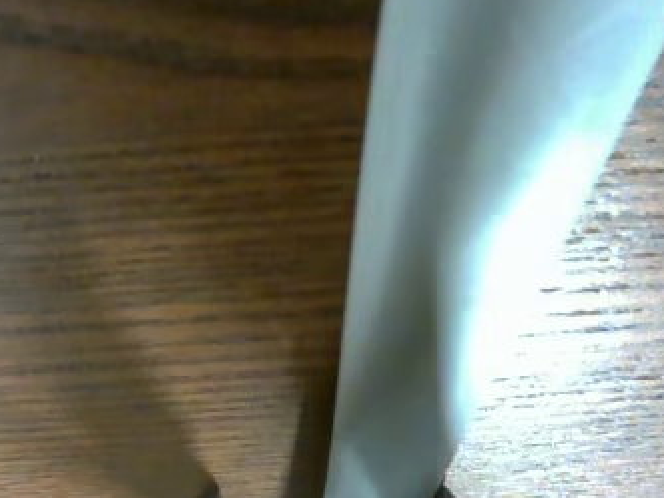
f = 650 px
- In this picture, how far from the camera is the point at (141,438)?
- 3.2 in
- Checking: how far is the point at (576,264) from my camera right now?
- 2.7 in
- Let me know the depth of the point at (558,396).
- 3.2 in
